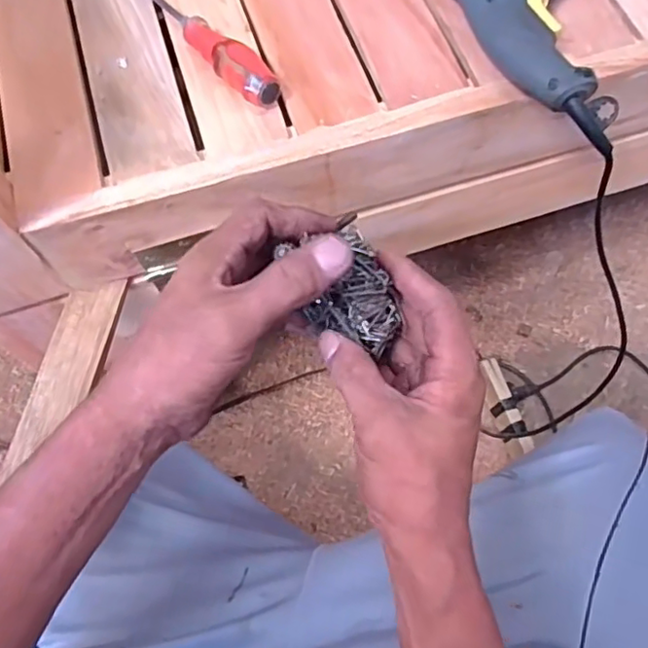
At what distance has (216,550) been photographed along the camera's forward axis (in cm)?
56.6

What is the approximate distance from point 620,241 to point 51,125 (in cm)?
88.0

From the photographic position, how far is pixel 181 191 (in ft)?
1.569

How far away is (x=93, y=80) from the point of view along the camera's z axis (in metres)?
0.534

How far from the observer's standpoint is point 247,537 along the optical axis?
1.923ft

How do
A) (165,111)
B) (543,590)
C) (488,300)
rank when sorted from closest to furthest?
(543,590) → (165,111) → (488,300)

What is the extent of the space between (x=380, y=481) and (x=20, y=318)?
41.6 centimetres

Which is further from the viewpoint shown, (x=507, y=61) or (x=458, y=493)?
(x=507, y=61)

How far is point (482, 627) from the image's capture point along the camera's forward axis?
1.019 feet

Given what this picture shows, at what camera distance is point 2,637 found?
11.60 inches

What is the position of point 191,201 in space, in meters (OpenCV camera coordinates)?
(-0.108, -0.099, 0.493)

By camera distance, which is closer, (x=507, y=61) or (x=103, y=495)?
(x=103, y=495)

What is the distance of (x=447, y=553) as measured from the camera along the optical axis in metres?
0.314

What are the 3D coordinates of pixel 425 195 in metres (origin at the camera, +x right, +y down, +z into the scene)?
(0.101, -0.128, 0.598)

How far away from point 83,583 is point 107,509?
274 mm

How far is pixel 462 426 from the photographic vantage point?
1.049ft

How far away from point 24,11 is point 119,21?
0.096m

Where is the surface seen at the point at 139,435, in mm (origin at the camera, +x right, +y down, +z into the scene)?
(-93, 57, 306)

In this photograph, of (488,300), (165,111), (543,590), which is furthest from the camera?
(488,300)

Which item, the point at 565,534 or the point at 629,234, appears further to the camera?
the point at 629,234

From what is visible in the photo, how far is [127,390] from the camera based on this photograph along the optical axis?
0.982 feet

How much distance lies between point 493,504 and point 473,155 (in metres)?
0.317

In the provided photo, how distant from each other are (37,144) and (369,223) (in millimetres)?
305
